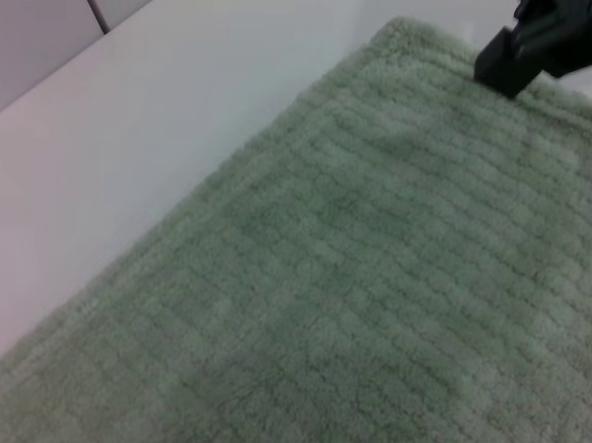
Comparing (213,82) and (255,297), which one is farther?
(213,82)

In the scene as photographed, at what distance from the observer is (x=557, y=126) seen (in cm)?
28.1

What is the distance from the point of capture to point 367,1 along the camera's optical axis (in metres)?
0.35

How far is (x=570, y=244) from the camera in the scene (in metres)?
0.25

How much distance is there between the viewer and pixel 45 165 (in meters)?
0.32

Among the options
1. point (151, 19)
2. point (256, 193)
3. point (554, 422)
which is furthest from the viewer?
point (151, 19)

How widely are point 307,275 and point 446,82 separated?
12.0cm

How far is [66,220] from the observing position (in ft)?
0.96

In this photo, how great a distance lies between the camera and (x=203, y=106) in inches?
12.76

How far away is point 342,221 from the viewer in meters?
0.27

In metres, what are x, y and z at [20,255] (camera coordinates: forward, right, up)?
(0.285, -0.126, -0.016)

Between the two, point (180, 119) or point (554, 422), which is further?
point (180, 119)

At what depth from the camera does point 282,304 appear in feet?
0.82

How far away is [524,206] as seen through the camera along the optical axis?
0.26 metres

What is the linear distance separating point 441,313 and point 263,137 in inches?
4.73

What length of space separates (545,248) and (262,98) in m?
0.16

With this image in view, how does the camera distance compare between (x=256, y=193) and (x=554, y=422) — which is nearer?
(x=554, y=422)

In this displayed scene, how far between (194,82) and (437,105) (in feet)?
0.43

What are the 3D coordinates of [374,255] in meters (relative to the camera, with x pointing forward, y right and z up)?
(0.258, 0.033, -0.014)

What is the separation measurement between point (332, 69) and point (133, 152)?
0.358 feet

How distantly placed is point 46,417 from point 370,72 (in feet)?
0.70

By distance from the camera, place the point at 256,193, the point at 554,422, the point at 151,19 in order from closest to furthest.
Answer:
the point at 554,422, the point at 256,193, the point at 151,19

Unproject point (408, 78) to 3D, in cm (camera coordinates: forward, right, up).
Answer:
(30.5, 5.5, 7.0)
